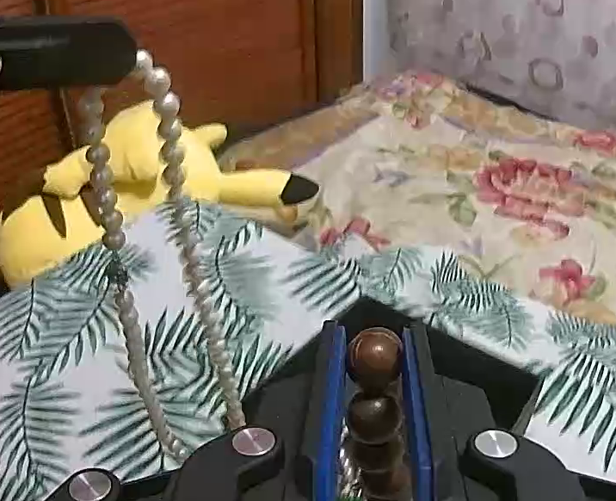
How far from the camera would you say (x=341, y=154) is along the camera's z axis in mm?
1154

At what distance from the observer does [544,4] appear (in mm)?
1734

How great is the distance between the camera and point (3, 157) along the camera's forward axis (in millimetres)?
914

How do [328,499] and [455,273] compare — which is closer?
[328,499]

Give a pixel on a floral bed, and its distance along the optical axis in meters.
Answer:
[548,196], 1.036 meters

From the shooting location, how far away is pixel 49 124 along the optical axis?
962 millimetres

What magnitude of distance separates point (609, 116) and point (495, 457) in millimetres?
2114

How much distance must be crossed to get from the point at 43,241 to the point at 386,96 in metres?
1.008

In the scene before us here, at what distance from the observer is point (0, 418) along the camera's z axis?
13.42 inches

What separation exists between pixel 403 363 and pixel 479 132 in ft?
4.216

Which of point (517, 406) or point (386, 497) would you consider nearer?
point (386, 497)

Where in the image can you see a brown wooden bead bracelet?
(376, 429)

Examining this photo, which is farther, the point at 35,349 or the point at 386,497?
the point at 35,349

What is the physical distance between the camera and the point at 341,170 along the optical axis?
1.111 meters

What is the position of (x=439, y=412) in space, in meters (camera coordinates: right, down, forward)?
(0.023, 0.029, 0.089)

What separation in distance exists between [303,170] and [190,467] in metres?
1.023

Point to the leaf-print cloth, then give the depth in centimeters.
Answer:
(15, 404), 35.3 centimeters

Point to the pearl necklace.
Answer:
(187, 249)

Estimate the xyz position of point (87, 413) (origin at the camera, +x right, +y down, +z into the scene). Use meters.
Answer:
(-0.161, 0.118, 0.347)

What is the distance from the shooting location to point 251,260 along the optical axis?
0.474 meters

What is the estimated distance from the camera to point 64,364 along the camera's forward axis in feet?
1.264
